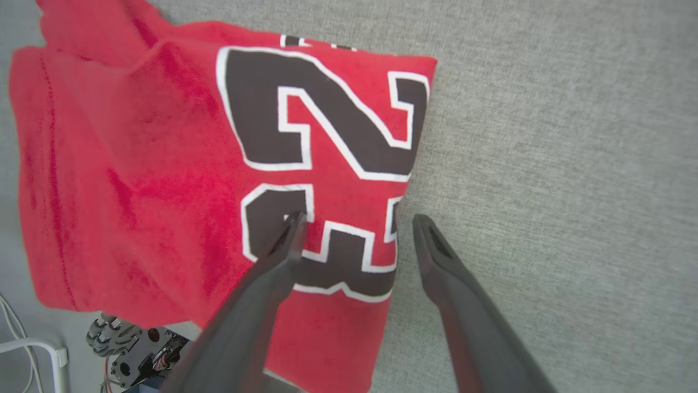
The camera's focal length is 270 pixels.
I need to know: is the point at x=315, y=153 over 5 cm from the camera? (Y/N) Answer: Y
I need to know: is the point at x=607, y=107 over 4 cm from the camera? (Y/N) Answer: Y
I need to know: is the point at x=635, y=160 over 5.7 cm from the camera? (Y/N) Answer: Y
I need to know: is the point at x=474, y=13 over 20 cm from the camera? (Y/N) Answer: N
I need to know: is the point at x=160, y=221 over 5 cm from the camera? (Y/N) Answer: Y
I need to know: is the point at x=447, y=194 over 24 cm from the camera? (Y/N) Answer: N
